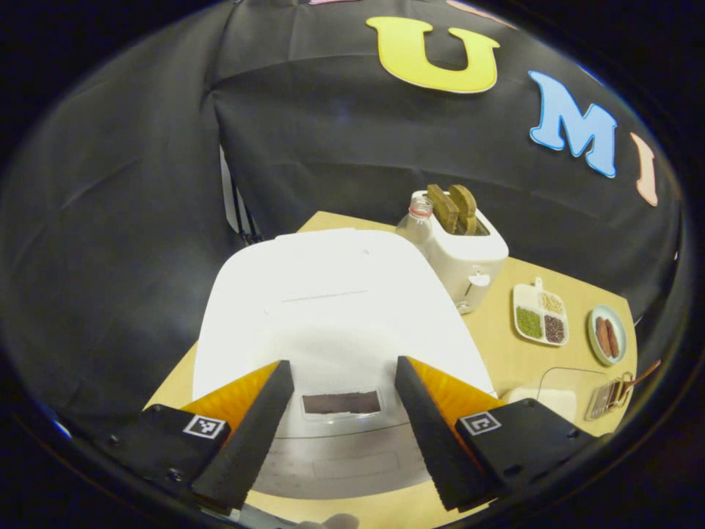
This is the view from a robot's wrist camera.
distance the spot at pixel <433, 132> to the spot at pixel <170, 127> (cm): 70.7
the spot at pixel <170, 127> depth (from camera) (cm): 38.4
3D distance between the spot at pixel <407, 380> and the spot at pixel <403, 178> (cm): 57.3
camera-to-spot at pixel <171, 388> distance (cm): 27.3
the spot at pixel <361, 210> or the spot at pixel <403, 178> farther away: spot at pixel <361, 210>
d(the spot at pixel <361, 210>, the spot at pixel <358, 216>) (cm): 2.5
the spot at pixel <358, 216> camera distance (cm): 68.9
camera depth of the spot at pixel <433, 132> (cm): 46.9
